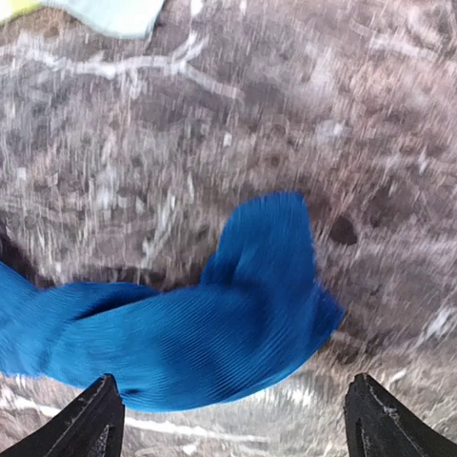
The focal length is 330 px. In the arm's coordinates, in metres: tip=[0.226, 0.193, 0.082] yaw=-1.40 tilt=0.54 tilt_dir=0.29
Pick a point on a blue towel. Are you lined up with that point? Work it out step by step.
Blue towel: at (213, 342)
Spot straight below the gripper: (243, 350)
Error right in the image ~ -0.013 m
Error up in the image ~ 0.004 m
Image right, in the arm's axes = (cos(yaw), sin(yaw)) = (cos(-1.40), sin(-1.40)) = (0.170, -0.985)
Image up, in the arm's axes = (-sin(yaw), cos(yaw)) = (0.985, 0.170)
Move = error right * image right + error up * image up = -0.013 * (0.170, -0.985) + 0.004 * (0.985, 0.170) = (0.002, 0.013) m
Goal = tip + move = (0.226, 0.193) + (0.002, 0.013) = (0.228, 0.206) m
Distance to move = sqrt(0.002**2 + 0.013**2) = 0.013 m
Lined up (within 0.02 m)? 0.013 < 0.02, so yes
